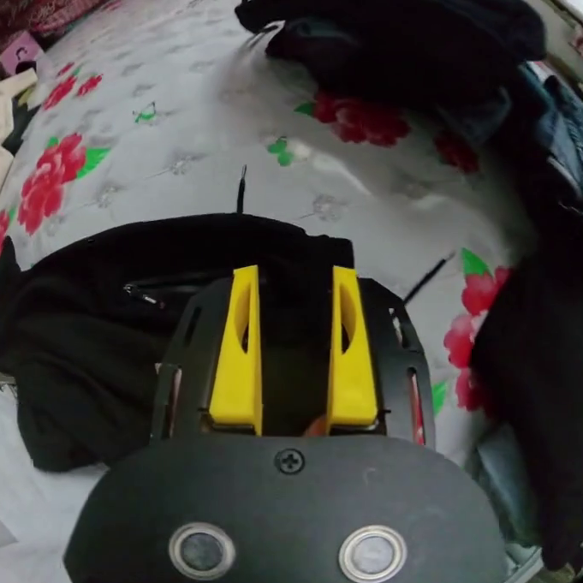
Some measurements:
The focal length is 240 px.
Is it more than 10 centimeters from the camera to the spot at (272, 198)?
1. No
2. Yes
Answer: 2
